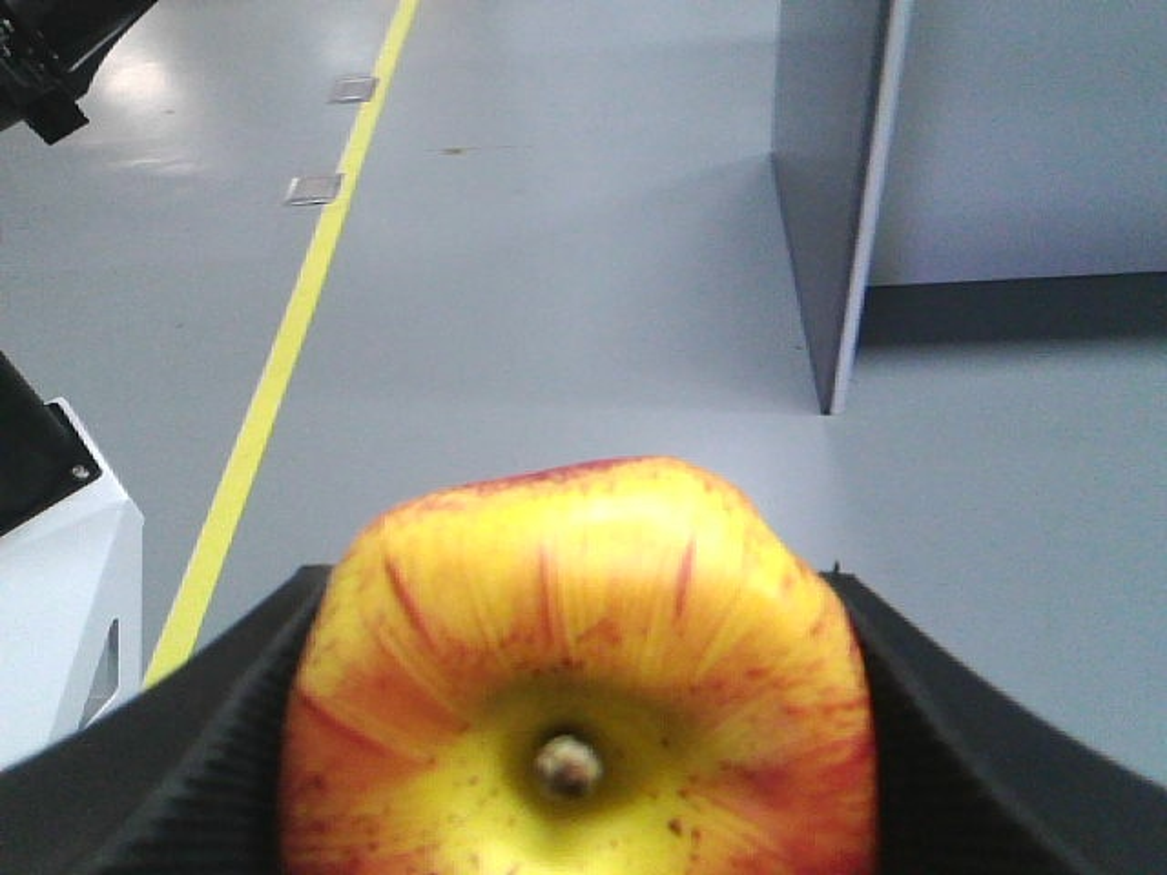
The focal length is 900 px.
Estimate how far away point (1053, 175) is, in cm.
153.8
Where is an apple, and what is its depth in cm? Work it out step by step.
Position in the image: (573, 669)
Endpoints: (299, 666), (861, 666)
Apparent size = 861 - 299 = 562 px
Physical size ≈ 5.9 cm
Distance from the camera = focal length · physical size / apparent size = 900 · 5.9 / 562 = 9.4 cm
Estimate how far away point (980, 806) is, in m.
0.07
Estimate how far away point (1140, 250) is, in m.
1.65
